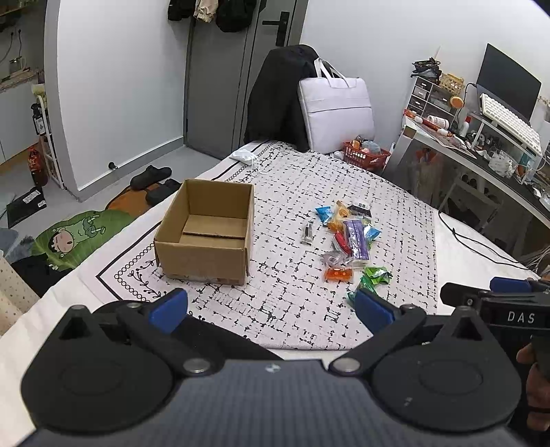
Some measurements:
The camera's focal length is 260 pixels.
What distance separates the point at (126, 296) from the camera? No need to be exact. 40 cm
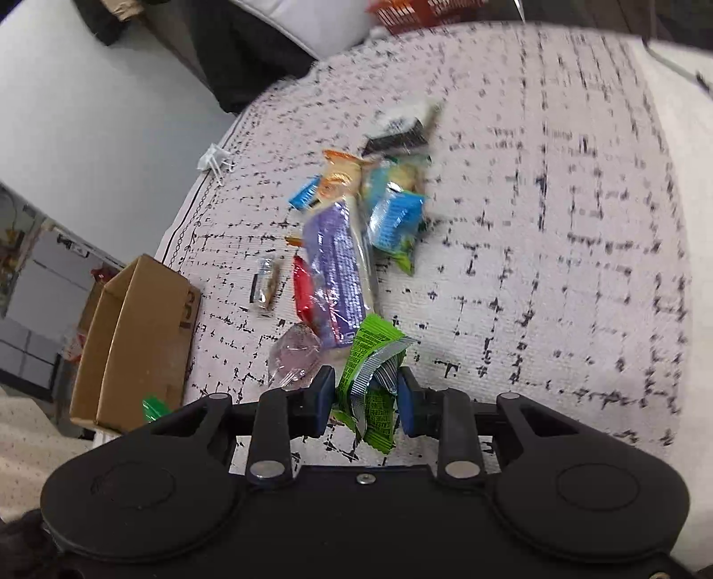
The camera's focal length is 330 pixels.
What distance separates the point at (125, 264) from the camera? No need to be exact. 120 cm
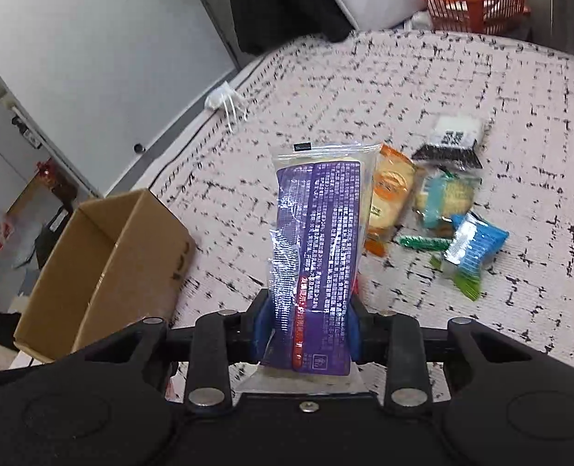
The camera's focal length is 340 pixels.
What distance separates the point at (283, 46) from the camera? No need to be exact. 59 cm
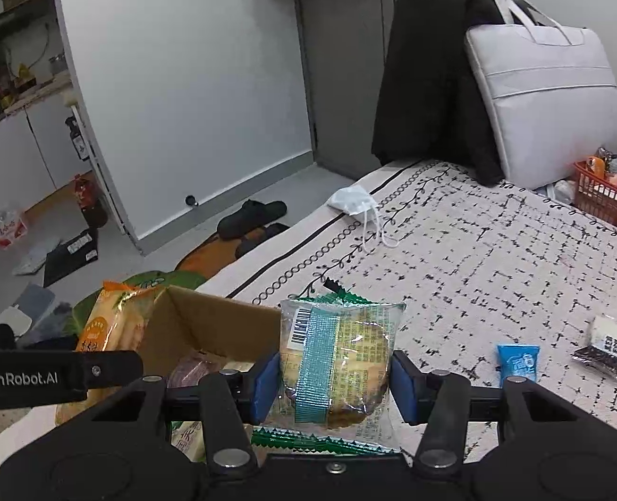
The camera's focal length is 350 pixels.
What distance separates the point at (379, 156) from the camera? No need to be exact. 65 cm
